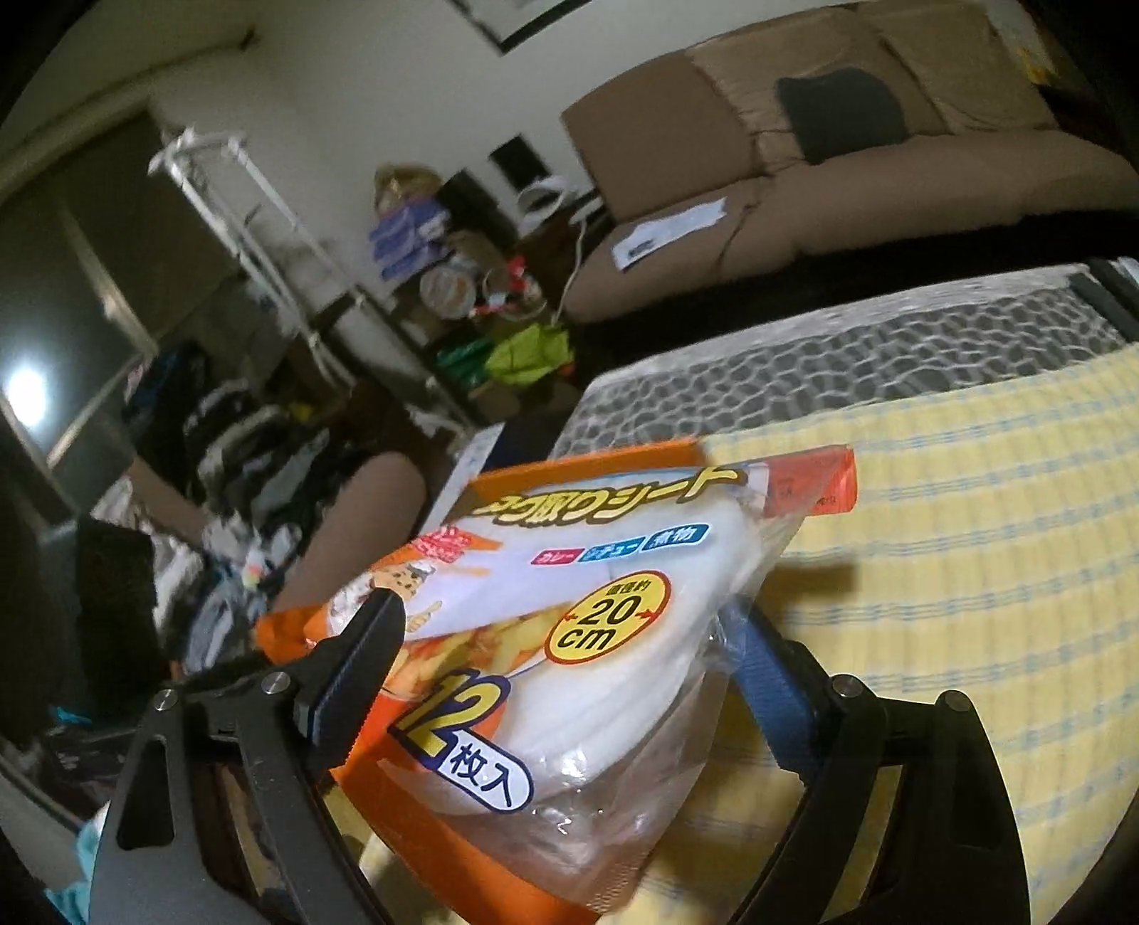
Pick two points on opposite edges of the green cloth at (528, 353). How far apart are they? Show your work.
Real size ≈ 15.8 cm
Endpoints: (517, 334), (542, 378)
Size in the image = √((542 − 517)² + (378 − 334)²) = 51 px
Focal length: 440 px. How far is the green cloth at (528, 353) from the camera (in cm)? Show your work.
Depth = focal length × real size / size in the image = 440 × 15.8 / 51 = 136.3 cm
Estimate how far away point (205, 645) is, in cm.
57.2
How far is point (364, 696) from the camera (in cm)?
7.7
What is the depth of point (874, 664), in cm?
18.7
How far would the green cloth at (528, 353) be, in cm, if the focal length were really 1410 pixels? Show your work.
Depth = focal length × real size / size in the image = 1410 × 15.8 / 51 = 436.8 cm
